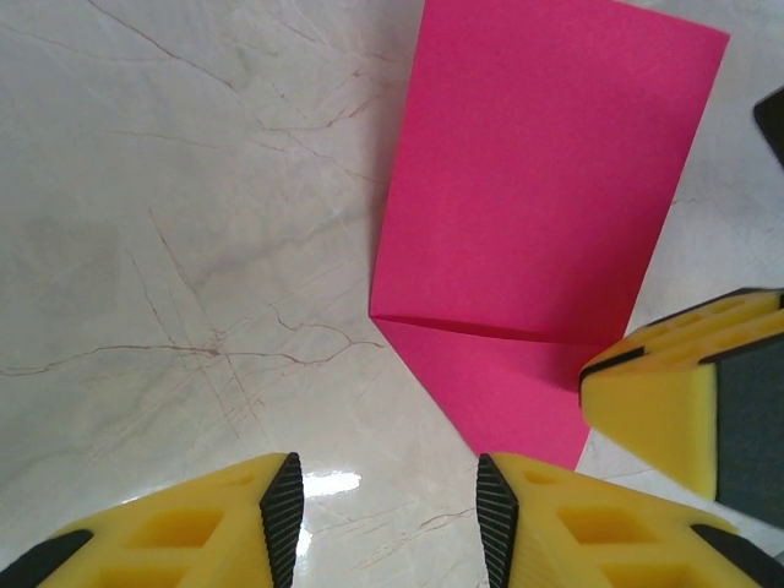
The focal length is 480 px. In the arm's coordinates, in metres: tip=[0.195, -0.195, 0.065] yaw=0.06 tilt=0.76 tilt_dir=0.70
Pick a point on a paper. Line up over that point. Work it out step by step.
Paper: at (539, 208)
Spot straight below the gripper: (278, 419)
Gap right in the image ≈ 0.075 m
Gap up in the image ≈ 0.061 m
Image right, in the arm's axes = (cos(yaw), sin(yaw)) = (cos(0.06), sin(0.06)) = (0.998, 0.060)
Image up, in the arm's axes = (-sin(yaw), cos(yaw)) = (-0.060, 0.998)
Move = gap right · image right + gap up · image up = 0.075 · (0.998, 0.060) + 0.061 · (-0.060, 0.998) = (0.071, 0.065) m
Goal = tip + move = (0.195, -0.195) + (0.071, 0.065) = (0.266, -0.130) m
Distance to move = √(0.071² + 0.065²) = 0.096 m
Already lined up (within 0.02 m)? 0.096 ≥ 0.02, so no
